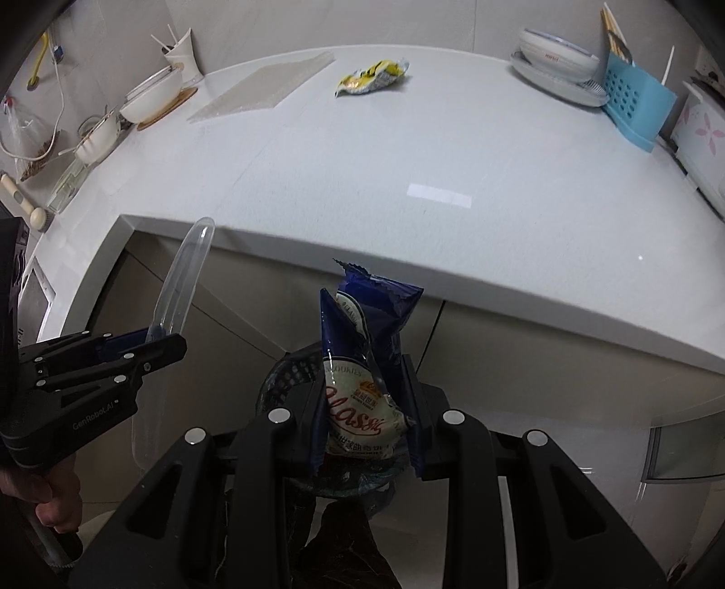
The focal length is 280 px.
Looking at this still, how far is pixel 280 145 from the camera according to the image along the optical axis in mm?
245

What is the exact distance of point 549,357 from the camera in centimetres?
27.7

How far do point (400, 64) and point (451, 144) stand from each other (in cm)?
17.0

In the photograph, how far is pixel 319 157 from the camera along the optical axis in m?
0.227

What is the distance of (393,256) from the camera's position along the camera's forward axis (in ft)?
0.570

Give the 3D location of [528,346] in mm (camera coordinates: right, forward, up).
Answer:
(177, 272, -56)

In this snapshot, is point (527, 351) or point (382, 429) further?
point (527, 351)

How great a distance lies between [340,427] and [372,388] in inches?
0.69

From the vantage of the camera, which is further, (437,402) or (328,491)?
(328,491)

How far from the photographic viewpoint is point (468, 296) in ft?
0.597

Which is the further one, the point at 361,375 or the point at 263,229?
the point at 263,229

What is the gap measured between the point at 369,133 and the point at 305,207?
10.9 cm

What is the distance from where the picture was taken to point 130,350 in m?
0.116

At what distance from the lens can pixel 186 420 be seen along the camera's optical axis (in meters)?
0.490

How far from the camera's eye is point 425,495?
719mm

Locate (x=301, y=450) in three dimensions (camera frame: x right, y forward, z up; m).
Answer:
(-0.018, 0.066, -0.042)

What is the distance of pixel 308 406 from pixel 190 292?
5.53 inches

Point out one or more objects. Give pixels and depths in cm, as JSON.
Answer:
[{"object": "crinkled blue cookie wrapper", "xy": [359, 355], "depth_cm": 9.3}]
